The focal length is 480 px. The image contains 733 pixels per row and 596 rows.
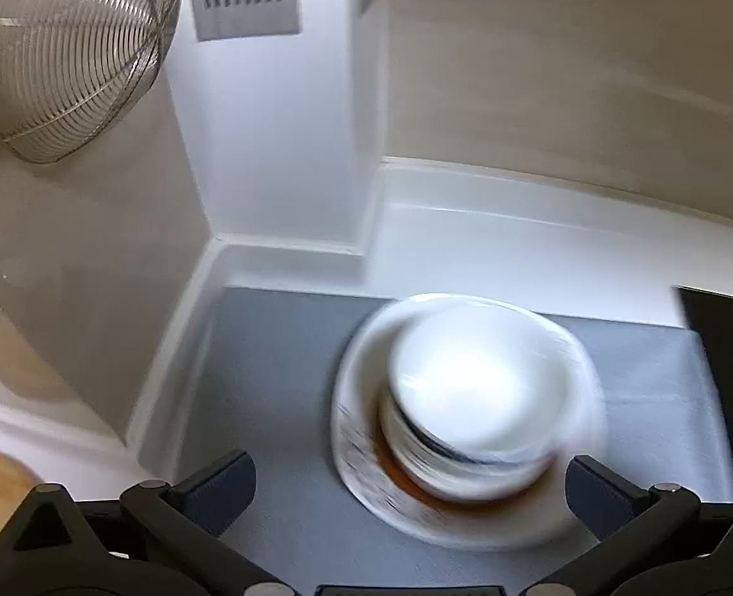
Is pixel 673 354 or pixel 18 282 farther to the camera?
pixel 673 354

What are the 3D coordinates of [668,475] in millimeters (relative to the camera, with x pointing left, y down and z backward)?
(-269, 155, -344)

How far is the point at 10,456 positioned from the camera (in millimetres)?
360

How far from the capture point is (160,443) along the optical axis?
14.18 inches

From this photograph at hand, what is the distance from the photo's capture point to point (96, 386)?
0.953 feet

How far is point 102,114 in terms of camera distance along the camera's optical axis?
0.203m

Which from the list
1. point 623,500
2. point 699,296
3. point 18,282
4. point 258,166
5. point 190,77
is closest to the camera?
point 623,500

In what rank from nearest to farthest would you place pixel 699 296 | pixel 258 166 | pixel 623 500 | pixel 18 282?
pixel 623 500, pixel 18 282, pixel 258 166, pixel 699 296

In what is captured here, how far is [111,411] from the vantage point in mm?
312

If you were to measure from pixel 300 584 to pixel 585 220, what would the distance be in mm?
497

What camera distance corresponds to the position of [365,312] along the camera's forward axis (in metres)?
0.460

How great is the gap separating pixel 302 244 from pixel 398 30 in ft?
0.751

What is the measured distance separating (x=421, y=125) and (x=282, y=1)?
0.813ft

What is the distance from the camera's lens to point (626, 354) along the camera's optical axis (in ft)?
1.380

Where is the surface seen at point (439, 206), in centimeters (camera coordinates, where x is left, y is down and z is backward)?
(-8.5, -11.0, -56.1)

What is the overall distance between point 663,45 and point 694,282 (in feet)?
0.955

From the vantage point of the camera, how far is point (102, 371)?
0.964 feet

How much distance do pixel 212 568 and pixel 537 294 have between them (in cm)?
46.3

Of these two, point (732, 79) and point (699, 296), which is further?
point (699, 296)

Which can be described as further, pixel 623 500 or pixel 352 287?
pixel 352 287

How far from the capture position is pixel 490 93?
0.449m

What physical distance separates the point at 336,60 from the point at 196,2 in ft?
0.370

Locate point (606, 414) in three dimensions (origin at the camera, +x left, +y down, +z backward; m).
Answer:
(-0.216, 0.103, -0.384)
